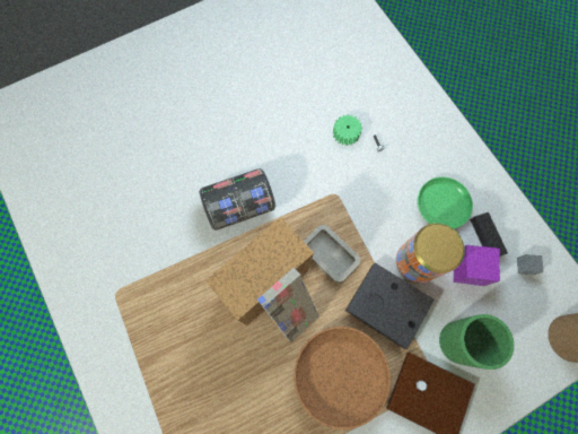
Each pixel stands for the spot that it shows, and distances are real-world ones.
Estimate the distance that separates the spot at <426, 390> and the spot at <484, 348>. 11.1 centimetres
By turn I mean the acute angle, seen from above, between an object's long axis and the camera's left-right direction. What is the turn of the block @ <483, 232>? 72°
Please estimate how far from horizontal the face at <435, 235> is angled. 0°
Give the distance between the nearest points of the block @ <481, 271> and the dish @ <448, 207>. 3.6 centimetres
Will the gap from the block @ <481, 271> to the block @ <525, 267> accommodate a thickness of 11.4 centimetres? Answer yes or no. no
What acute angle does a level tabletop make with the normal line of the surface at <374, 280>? 89°
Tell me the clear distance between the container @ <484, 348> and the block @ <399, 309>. 3.6 centimetres
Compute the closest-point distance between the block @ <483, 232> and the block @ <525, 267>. 2.4 centimetres
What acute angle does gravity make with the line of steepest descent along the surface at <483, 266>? 90°
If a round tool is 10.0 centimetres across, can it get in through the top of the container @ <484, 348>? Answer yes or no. no
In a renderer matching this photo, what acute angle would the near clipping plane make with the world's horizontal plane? 17°
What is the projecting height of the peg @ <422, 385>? 0.9 centimetres
